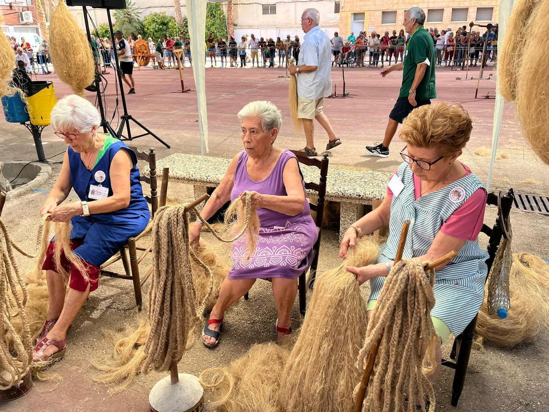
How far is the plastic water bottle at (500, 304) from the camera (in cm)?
213.1
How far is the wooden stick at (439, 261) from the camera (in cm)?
129.1
